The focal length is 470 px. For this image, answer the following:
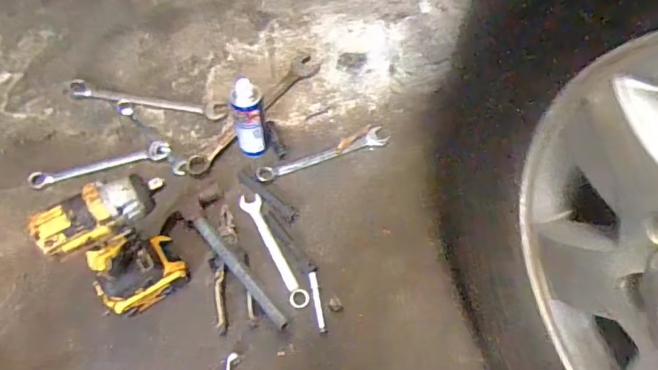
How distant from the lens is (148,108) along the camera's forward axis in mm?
912

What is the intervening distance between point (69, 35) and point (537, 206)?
994 mm

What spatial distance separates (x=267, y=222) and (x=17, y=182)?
48.2 centimetres

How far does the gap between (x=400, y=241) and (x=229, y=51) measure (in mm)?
557

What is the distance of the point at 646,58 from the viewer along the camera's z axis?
0.353 metres

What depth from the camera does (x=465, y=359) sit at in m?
0.677

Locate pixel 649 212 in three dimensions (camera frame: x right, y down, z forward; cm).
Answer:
(26.2, 2.3, 38.8)

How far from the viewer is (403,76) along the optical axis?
0.981m

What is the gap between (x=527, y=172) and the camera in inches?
19.96

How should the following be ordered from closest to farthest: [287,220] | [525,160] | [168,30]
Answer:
[525,160], [287,220], [168,30]

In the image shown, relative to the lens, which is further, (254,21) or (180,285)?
(254,21)

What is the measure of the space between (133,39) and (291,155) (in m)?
0.463

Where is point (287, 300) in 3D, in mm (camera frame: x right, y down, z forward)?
(-61, 170, 695)

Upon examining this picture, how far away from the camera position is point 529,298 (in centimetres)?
55.3

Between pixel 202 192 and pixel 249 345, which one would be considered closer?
pixel 249 345

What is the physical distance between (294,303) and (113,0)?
81.7 centimetres

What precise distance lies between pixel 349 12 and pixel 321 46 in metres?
0.158

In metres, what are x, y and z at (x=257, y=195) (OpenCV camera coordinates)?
(-0.122, 0.019, 0.806)

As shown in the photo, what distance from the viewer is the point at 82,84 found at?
0.934 meters

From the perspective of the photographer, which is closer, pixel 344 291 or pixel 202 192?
pixel 344 291

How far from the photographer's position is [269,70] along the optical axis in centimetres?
97.6

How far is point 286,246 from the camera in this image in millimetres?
750

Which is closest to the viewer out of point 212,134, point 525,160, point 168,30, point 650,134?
point 650,134
